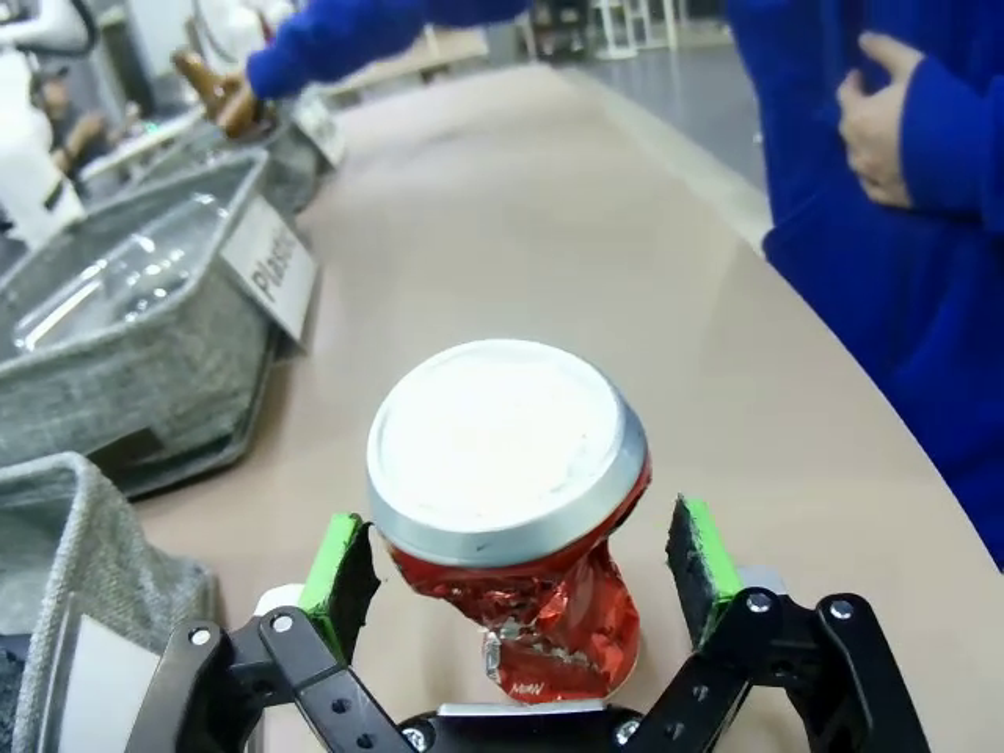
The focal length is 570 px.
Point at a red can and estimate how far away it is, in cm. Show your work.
Pixel: (507, 454)
Edge pixels: (375, 521), (622, 521)
Size in pixels = 622 - 375 = 247 px
True size: about 4.2 cm
Depth = focal length * true size / size in pixels = 570 * 4.2 / 247 = 9.7 cm
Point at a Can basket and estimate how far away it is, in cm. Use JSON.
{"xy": [74, 548], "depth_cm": 14.5}
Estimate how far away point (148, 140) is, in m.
1.893
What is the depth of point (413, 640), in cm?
19.7
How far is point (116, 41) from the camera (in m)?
3.898
